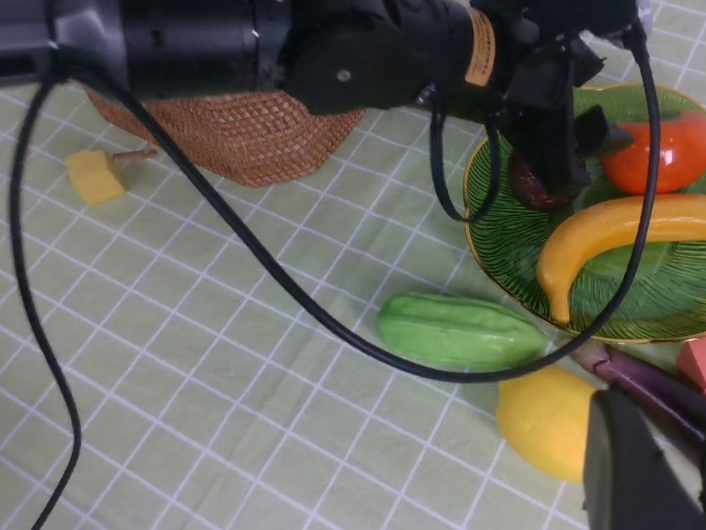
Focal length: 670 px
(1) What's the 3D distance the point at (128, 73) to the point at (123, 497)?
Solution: 0.328 metres
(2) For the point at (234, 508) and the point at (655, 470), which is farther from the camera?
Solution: The point at (234, 508)
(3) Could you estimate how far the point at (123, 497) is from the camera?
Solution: 0.493 metres
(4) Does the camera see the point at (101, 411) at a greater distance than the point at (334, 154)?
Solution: No
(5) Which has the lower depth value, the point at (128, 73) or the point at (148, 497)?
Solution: The point at (128, 73)
